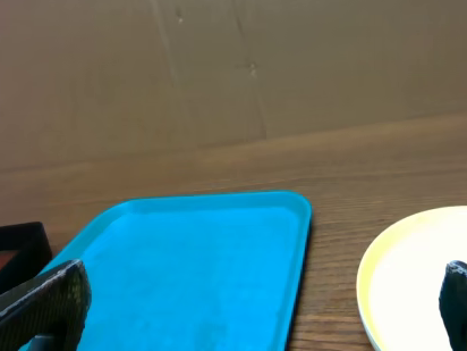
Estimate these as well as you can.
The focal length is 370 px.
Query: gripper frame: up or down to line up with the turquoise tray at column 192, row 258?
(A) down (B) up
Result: A
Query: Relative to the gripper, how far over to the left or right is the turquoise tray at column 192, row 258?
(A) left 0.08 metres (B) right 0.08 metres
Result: A
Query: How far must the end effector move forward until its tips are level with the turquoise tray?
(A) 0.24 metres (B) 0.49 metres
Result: A
